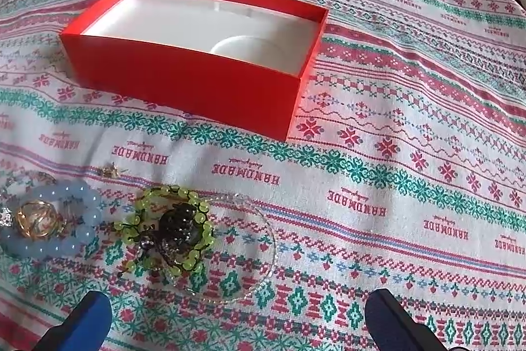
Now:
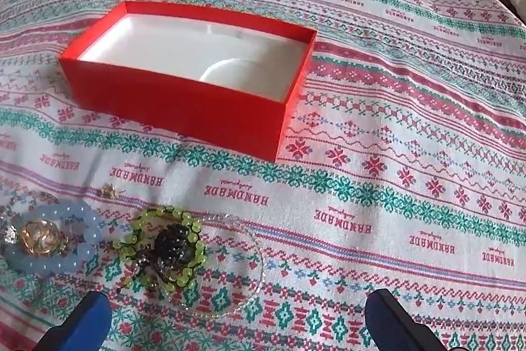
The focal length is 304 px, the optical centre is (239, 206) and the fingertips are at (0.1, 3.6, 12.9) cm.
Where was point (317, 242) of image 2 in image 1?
[331, 224]
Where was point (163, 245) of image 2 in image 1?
[169, 225]
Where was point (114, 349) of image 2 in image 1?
[114, 338]
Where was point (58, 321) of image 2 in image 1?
[55, 309]
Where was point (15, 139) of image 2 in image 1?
[13, 119]
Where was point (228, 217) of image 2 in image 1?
[237, 196]
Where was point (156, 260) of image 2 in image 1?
[160, 242]
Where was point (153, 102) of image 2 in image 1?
[158, 78]
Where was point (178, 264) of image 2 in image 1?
[184, 246]
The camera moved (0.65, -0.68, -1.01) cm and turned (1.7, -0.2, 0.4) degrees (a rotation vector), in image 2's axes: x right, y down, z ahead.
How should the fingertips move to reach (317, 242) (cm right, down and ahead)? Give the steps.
Match in image 1: (331, 224)
Lens distortion: small
Corrected for the turn = (331, 224) rotated by (-1.7, 0.2, -0.4) degrees = (333, 232)
Disparity in x = 333 − 317 = 16 px
Pixels from centre = 333 − 239 = 94 px
Depth = (focal length × move right − pixels from centre × move ahead) ÷ disparity = (304 × 0.65 − 94 × (-1.01)) ÷ 16 = (197.6 − (-94.94)) ÷ 16 = 292.54 ÷ 16 = 18.3 cm
Right of the camera = (x − centre x) × depth ÷ focal length = (317 − 239) × 18.3 ÷ 304 = 4.7 cm
Down from the camera = (y − centre y) × depth ÷ focal length = (242 − 206) × 18.3 ÷ 304 = 2.2 cm
Offset = (right, down, depth) − fingertips = (4.7, 2.2, 18.3) − (0.1, 3.6, 12.9) = (4.6, -1.4, 5.4) cm
If I closed now, would that point be between the fingertips? no
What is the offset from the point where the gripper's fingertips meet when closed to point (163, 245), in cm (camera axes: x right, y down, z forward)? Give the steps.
Match in image 1: (169, 225)
Lens distortion: small
Corrected for the turn = (169, 225) rotated by (-1.7, 0.2, -0.4) degrees = (170, 235)
Disparity in y = 235 − 245 = -10 px
Pixels from centre = 235 − 206 = 29 px
Depth = (focal length × move down − pixels from centre × move ahead) ÷ disparity = (304 × (-0.68) − 29 × (-1.01)) ÷ (-10) = (-206.72 − (-29.29)) ÷ (-10) = -177.43 ÷ (-10) = 17.7 cm
Right of the camera ≈ -4.6 cm
Down from the camera ≈ 2.3 cm
Offset = (right, down, depth) − fingertips = (-4.6, 2.3, 17.7) − (0.1, 3.6, 12.9) = (-4.7, -1.3, 4.8) cm
If I closed now, would that point be between the fingertips? no
